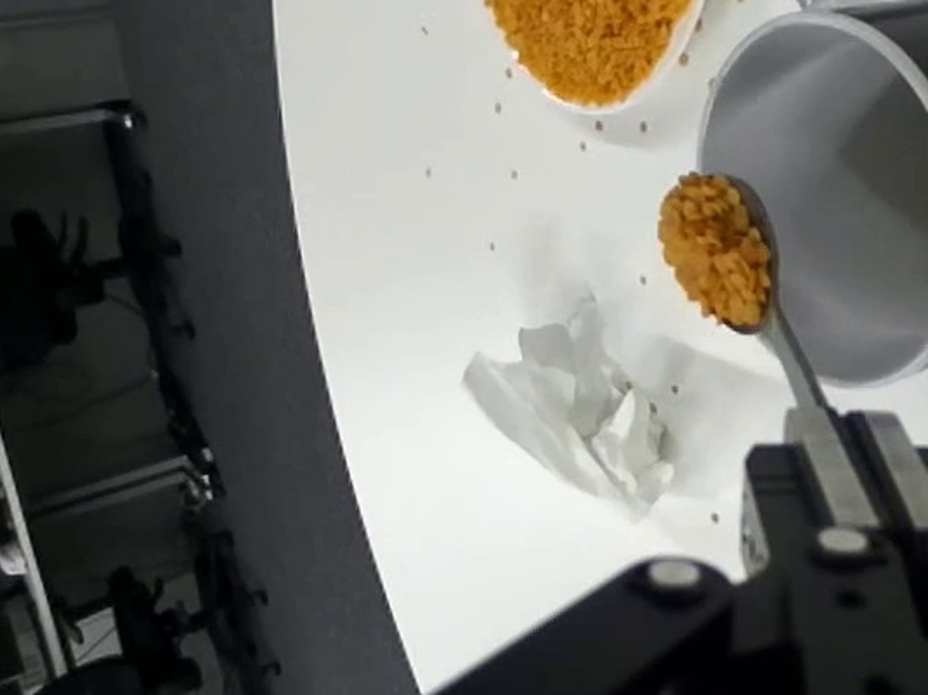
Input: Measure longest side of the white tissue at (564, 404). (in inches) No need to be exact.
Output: 4 in
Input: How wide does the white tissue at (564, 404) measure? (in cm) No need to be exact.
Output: 6 cm
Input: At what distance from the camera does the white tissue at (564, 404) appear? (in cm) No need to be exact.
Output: 55 cm
